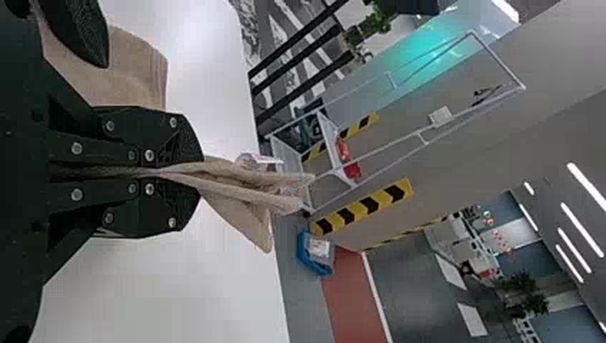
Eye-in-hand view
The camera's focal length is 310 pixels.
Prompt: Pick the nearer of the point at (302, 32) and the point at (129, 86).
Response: point at (129, 86)

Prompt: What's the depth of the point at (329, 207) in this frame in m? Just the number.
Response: 2.29

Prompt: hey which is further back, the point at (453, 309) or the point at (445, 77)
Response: point at (453, 309)

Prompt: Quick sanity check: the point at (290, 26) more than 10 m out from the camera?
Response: no

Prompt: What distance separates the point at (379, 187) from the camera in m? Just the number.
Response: 2.12

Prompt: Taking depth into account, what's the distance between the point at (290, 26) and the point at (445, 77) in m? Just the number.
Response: 3.68

